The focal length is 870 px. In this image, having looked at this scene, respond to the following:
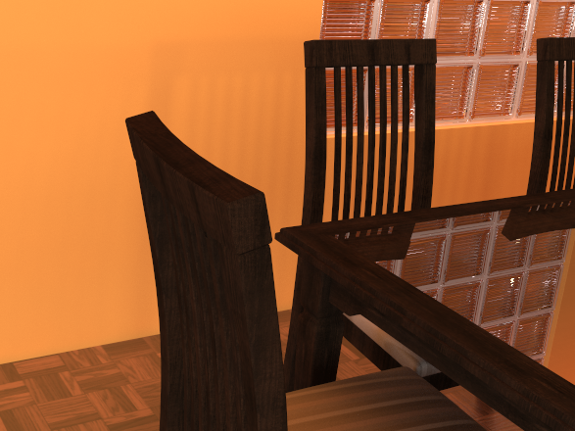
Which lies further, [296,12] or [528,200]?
[296,12]

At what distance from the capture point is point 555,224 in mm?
1380

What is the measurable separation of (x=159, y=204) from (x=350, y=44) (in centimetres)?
73

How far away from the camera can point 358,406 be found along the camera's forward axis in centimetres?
112

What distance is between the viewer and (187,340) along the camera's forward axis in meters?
0.96

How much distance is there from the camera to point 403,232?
50.6 inches

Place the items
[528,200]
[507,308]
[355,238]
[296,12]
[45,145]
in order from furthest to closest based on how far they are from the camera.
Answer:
[296,12] > [45,145] > [528,200] > [355,238] > [507,308]

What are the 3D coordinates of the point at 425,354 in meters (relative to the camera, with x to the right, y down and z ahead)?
(0.17, 0.17, 1.08)

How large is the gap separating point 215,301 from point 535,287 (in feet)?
1.62

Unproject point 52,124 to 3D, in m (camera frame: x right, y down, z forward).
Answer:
(-0.49, -0.19, 1.81)

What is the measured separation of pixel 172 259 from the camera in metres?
0.96

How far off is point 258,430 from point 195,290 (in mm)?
173

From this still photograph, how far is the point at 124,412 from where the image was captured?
1.79m

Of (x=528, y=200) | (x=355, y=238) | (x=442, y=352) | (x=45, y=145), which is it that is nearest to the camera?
(x=442, y=352)

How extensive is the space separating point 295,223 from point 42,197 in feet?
2.21

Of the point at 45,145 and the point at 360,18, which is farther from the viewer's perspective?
the point at 360,18

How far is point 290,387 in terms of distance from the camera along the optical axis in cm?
168

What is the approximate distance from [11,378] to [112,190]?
466mm

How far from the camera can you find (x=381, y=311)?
107 centimetres

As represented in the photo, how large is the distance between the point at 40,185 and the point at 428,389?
3.33ft

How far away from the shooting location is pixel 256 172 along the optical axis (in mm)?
2125

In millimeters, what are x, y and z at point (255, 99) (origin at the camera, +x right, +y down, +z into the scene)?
(-77, -275, 2054)

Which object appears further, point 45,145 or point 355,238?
point 45,145
